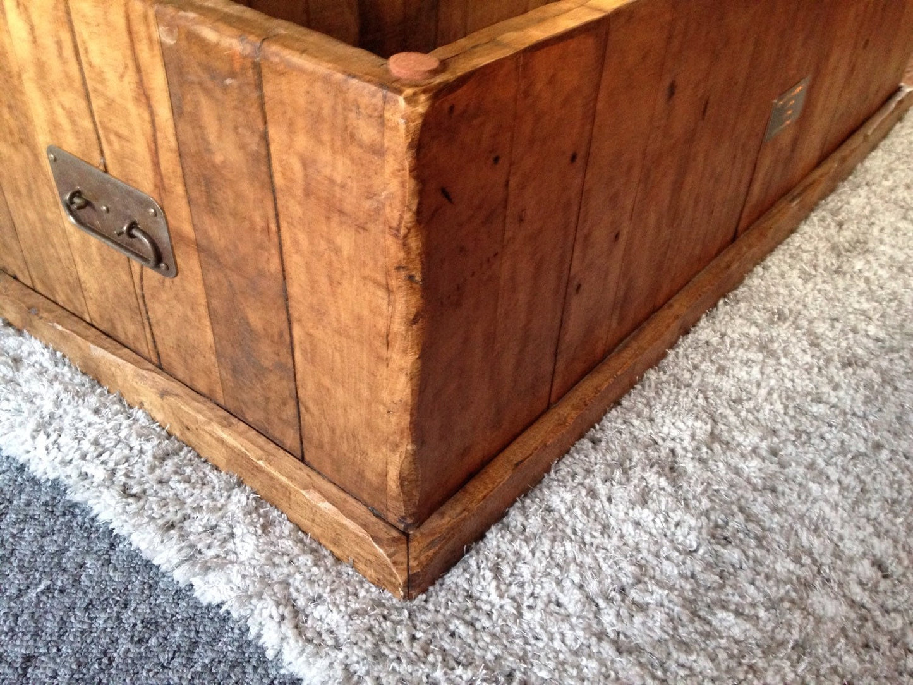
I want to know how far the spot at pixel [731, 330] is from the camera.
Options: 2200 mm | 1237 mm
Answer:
1237 mm
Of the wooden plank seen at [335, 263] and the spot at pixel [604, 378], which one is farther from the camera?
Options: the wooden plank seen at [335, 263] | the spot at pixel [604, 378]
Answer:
the spot at pixel [604, 378]
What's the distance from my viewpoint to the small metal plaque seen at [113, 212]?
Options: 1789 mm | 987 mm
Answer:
987 mm
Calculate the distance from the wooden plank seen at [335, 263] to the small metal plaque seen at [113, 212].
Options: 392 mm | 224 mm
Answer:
224 mm
